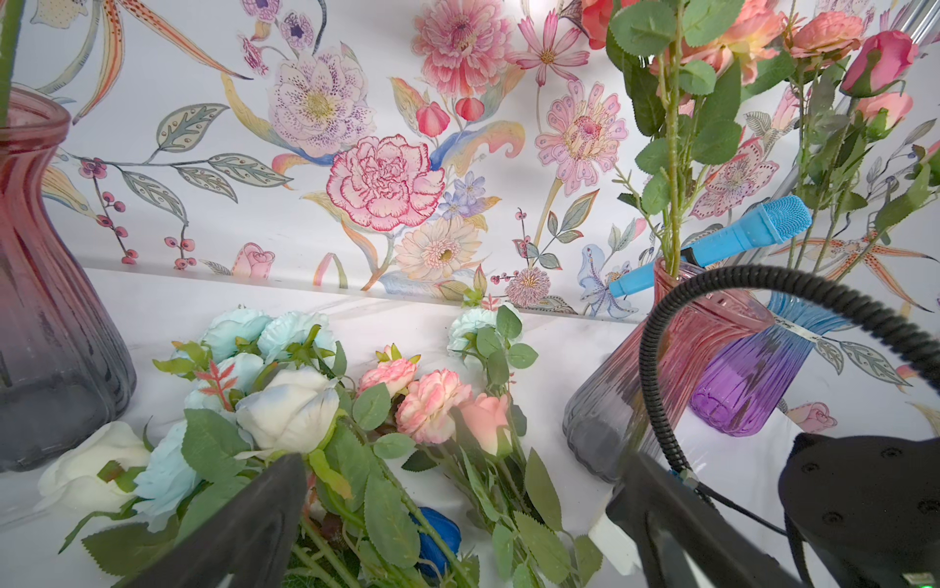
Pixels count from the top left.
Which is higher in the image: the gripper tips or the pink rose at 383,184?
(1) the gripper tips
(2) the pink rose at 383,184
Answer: (2)
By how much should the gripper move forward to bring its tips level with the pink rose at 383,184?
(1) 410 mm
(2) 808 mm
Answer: (1)
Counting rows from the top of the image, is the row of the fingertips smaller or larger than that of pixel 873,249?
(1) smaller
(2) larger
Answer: (2)
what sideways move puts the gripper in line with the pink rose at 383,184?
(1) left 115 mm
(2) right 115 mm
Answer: (1)
